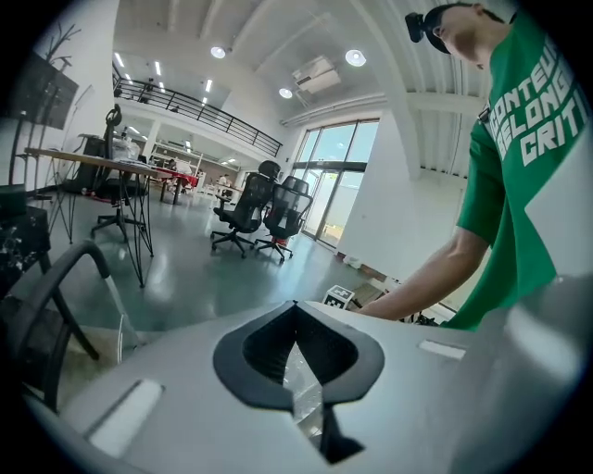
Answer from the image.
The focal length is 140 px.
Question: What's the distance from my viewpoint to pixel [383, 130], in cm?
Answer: About 294.0 cm.

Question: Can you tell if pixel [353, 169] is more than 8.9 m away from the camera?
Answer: No.

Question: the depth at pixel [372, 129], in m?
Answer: About 3.503 m.

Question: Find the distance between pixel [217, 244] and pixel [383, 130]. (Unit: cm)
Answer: About 471.3 cm.

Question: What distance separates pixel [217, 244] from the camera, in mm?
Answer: About 1713 mm.

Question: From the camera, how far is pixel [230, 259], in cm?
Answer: About 151.0 cm.

